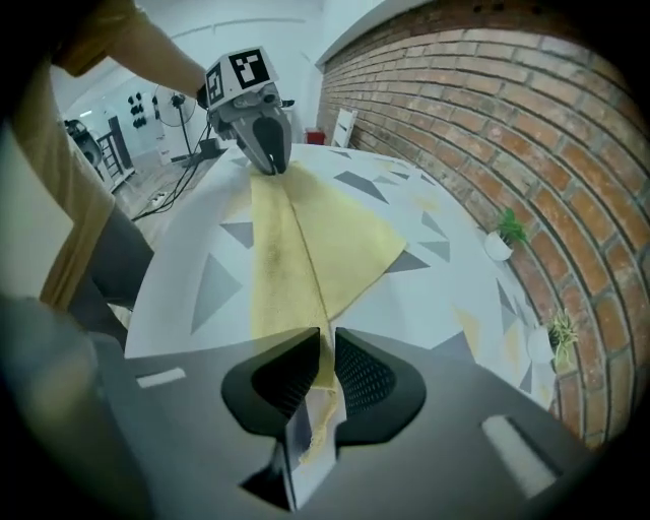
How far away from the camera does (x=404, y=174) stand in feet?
1.249

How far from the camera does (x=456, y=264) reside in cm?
18.4

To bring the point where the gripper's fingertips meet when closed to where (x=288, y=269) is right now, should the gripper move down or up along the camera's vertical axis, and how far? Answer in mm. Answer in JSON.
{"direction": "up", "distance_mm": 37}

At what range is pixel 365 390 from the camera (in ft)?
0.205

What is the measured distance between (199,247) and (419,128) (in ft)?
2.277

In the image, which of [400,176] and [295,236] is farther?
[400,176]

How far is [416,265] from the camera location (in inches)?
6.64

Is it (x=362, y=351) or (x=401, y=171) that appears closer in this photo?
(x=362, y=351)

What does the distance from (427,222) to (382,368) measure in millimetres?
257

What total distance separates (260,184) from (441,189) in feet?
1.564

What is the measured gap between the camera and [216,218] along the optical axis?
0.163m

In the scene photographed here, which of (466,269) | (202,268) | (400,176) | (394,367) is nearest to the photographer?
(394,367)

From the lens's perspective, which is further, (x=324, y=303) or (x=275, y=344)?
(x=324, y=303)

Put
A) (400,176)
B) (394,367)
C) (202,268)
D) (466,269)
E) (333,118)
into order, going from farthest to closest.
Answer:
1. (333,118)
2. (400,176)
3. (466,269)
4. (202,268)
5. (394,367)

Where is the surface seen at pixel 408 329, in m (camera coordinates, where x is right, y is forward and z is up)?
(0.074, 0.119, -0.070)

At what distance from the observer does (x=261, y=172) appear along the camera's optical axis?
22.3cm

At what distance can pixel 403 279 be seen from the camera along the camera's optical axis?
15.3cm

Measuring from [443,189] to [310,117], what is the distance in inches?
98.49

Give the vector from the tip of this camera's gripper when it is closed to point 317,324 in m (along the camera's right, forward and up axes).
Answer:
(-0.001, 0.008, -0.004)

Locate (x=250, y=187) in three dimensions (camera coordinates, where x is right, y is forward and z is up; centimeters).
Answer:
(-12.1, 21.6, 10.3)

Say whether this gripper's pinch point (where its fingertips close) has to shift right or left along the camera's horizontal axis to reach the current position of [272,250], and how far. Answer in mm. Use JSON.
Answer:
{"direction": "left", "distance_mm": 48}

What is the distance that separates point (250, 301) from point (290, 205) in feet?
0.435

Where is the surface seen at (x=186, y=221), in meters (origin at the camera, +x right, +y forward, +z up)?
(-0.181, 0.153, 0.039)

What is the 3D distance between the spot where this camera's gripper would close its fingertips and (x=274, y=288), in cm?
4.7

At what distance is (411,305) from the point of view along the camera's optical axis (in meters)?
0.135

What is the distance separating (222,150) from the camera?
6.586 ft
